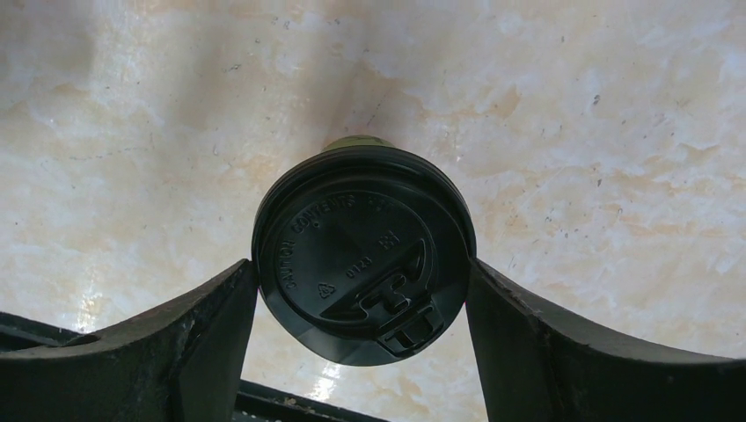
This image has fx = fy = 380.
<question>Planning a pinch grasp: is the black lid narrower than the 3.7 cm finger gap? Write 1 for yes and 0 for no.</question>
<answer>0</answer>
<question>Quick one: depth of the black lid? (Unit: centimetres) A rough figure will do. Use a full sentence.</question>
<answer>From where the picture was taken, the black lid is about 14 cm away.</answer>
